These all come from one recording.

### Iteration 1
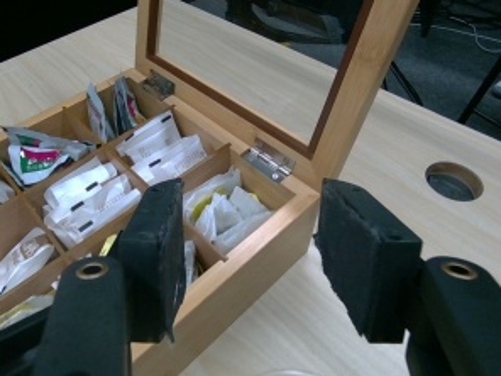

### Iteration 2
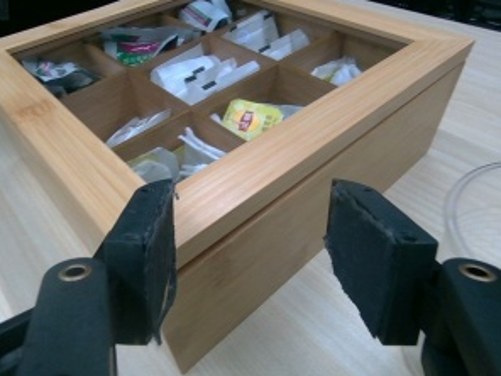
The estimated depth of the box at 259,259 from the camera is 7 inches.
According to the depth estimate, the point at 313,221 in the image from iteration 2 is 8 inches from the camera.
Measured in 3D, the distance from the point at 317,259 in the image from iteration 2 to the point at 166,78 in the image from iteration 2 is 6 inches.
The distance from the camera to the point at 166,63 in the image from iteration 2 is 10 inches.
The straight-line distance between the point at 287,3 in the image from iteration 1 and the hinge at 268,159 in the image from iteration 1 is 4 inches.
